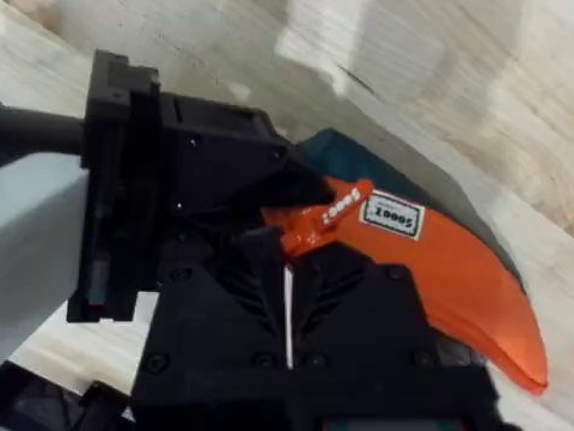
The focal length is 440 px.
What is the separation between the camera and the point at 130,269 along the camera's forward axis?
0.177 metres

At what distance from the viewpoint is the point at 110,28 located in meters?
0.275

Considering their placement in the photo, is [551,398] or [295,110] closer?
[295,110]

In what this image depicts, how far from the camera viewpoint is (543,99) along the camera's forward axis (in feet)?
0.871

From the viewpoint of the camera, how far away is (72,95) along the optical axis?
302mm

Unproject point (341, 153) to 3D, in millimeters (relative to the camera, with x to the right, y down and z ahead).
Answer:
(33, -37, 263)

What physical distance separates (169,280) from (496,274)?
17.3 centimetres

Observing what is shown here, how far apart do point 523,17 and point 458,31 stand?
0.035m

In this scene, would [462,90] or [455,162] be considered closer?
[462,90]

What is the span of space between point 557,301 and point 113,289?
0.326m

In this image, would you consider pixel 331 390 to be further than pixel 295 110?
No

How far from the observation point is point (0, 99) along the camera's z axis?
1.018 feet

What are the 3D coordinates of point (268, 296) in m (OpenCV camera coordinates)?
(-0.007, 0.029, 0.157)

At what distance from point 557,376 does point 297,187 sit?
1.078 ft

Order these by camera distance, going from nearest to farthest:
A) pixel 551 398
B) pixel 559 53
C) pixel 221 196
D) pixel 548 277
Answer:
pixel 221 196 → pixel 559 53 → pixel 548 277 → pixel 551 398

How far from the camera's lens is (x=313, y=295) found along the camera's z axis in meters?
0.164

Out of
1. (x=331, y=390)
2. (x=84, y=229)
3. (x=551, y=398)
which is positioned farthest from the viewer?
(x=551, y=398)

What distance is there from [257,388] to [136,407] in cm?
3.2

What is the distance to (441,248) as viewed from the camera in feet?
0.734

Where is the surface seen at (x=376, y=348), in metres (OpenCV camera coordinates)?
(0.027, 0.041, 0.134)

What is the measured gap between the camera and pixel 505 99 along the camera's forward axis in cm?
26.8

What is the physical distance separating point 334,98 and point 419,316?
0.176 m

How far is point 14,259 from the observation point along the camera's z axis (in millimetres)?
119
